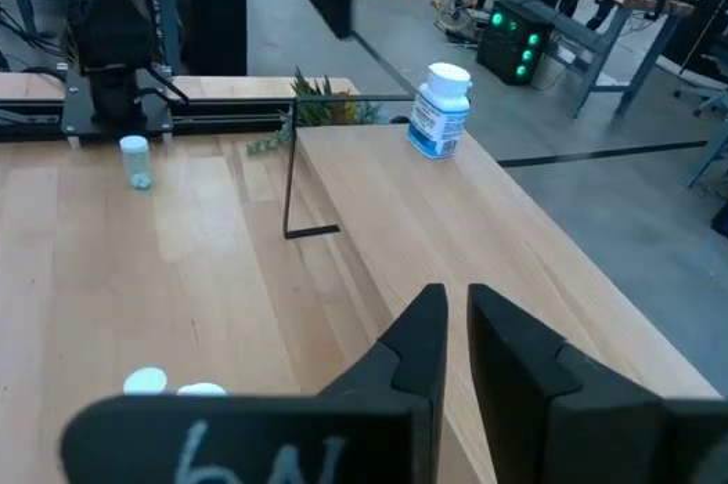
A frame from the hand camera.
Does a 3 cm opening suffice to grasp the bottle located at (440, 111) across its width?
no

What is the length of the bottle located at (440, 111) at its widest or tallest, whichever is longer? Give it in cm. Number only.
9.2

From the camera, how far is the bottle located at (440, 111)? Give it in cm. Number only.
42.6

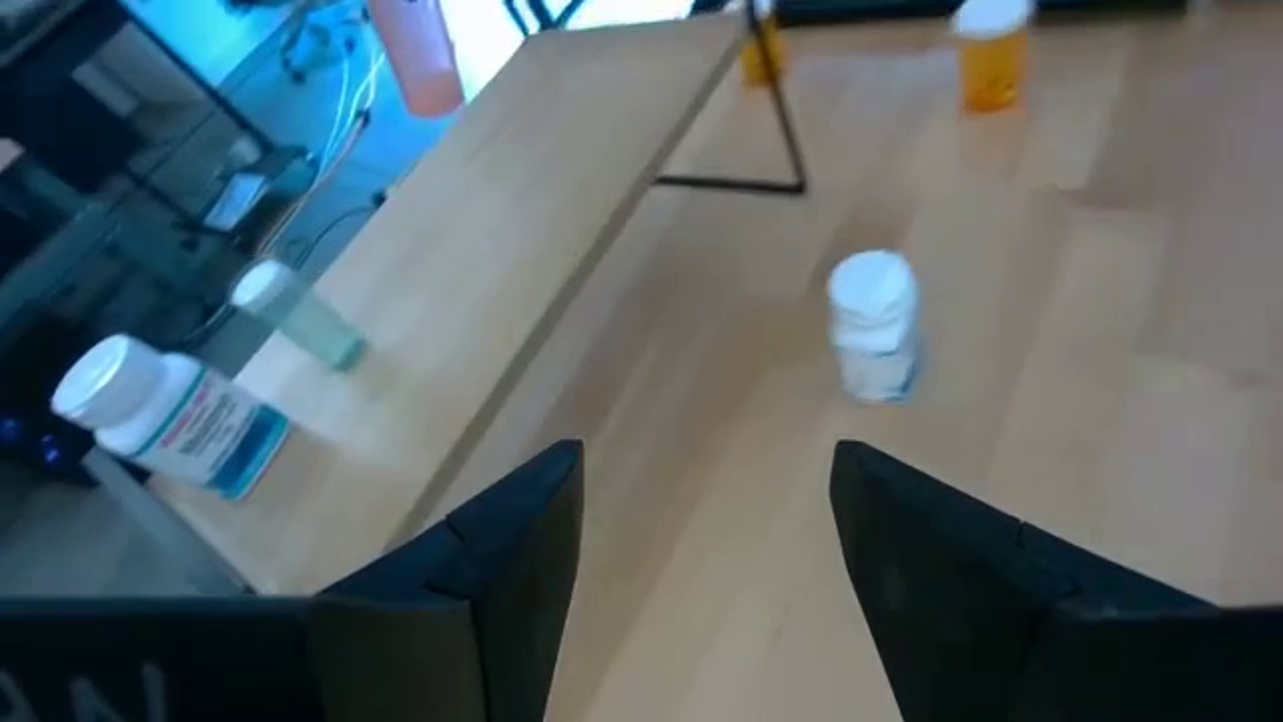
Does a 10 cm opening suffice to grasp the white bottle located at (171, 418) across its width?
yes

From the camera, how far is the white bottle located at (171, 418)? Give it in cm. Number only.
28.9

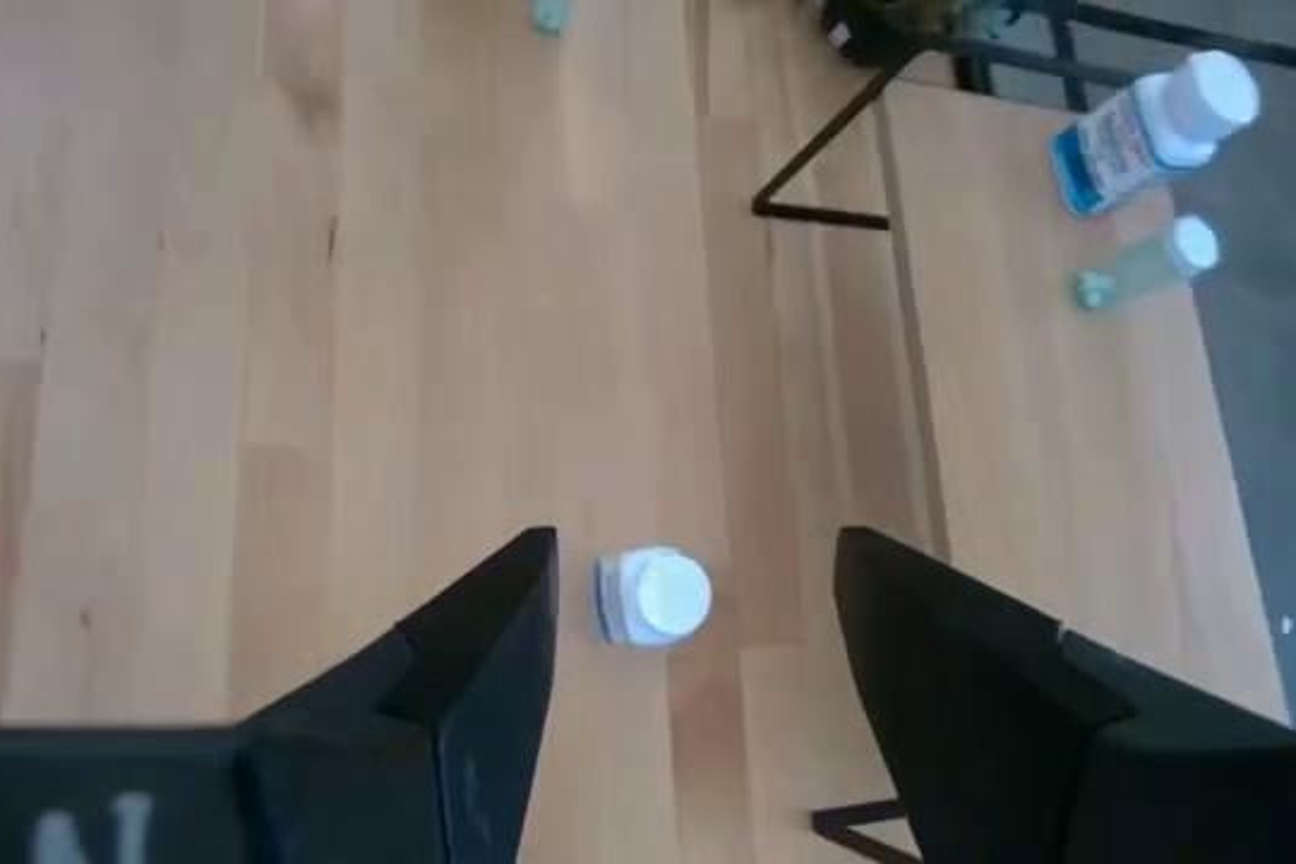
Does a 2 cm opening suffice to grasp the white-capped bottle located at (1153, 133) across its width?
no

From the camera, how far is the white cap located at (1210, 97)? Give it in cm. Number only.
35.7

